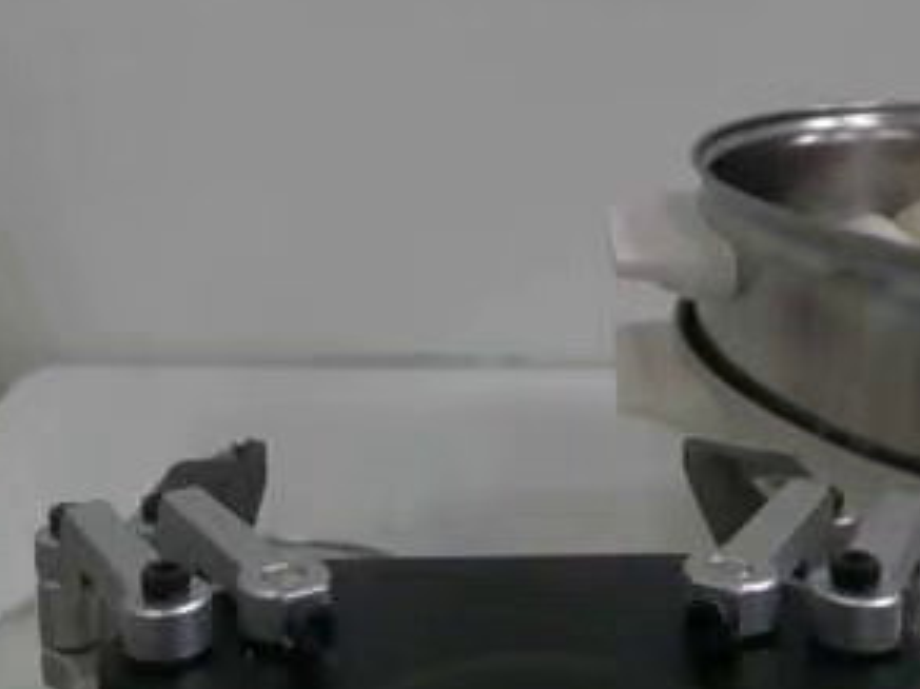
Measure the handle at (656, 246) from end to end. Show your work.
True span ~ 4.4 cm
Edge pixels: (611, 246), (728, 246)
Span in pixels = 728 - 611 = 117 px
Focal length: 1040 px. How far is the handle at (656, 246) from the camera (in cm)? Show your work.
Depth = focal length * true span / span in pixels = 1040 * 4.4 / 117 = 39.1 cm
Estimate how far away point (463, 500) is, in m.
0.588
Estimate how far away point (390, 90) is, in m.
0.715
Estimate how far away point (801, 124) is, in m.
0.502
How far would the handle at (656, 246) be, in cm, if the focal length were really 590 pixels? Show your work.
Depth = focal length * true span / span in pixels = 590 * 4.4 / 117 = 22.2 cm
